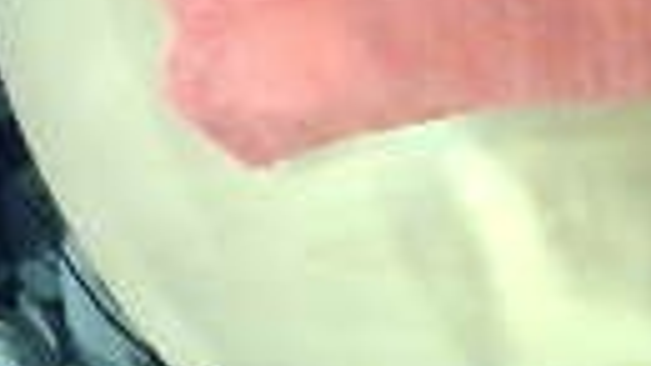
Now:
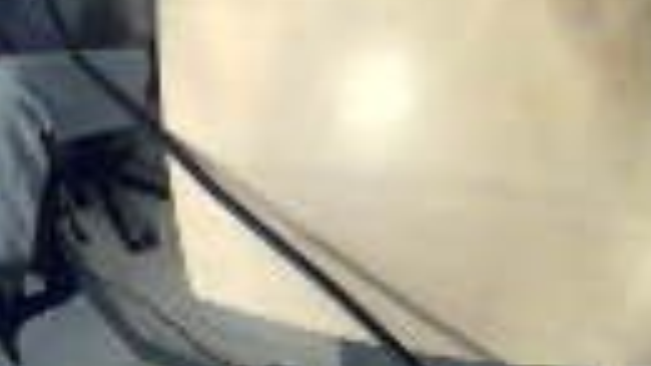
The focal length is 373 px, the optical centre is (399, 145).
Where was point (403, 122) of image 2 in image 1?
out of view
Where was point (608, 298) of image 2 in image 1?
out of view
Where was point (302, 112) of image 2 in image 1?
out of view
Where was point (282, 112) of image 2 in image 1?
out of view
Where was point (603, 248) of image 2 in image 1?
out of view
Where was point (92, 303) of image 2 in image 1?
out of view
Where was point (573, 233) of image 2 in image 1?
out of view
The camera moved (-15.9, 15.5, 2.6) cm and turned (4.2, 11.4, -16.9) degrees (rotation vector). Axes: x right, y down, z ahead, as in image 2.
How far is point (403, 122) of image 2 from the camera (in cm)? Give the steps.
Match in image 1: out of view, so can't triangulate
Depth by eye ≈ 14.0 cm
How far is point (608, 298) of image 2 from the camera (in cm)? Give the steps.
Match in image 1: out of view, so can't triangulate
Depth by eye ≈ 14.3 cm
